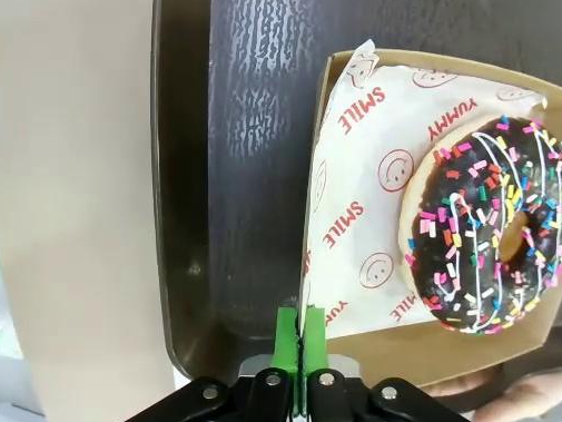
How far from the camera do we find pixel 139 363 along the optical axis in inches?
17.96

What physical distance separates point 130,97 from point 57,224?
0.545ft

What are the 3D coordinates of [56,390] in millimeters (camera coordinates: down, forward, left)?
(253, 473, 321)

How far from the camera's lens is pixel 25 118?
0.371 meters

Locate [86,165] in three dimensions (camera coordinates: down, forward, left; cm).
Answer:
(-4.9, 38.8, 20.3)

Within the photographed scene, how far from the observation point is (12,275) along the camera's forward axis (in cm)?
42.3

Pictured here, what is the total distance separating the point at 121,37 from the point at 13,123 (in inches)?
6.21

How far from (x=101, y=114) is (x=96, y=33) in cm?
8.4

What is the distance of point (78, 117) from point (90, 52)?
6.8 cm

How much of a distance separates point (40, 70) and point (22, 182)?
12.6 cm

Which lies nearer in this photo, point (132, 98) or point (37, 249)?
point (132, 98)

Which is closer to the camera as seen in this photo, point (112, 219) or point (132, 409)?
point (112, 219)

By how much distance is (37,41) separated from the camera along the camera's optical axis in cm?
34.8

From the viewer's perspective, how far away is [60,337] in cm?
44.7

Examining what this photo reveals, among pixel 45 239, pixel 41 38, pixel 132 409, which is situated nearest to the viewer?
pixel 41 38

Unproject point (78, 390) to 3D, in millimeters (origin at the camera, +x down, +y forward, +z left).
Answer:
(246, 472, 281)

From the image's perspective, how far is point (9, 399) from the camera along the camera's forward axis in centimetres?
161.1

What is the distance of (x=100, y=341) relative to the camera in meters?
0.448

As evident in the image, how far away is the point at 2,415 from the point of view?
154.1 centimetres

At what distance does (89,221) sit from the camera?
0.404m

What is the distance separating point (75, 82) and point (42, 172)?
104mm

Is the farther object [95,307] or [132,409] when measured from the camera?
[132,409]

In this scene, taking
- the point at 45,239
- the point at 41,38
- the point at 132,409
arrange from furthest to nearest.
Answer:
the point at 132,409
the point at 45,239
the point at 41,38
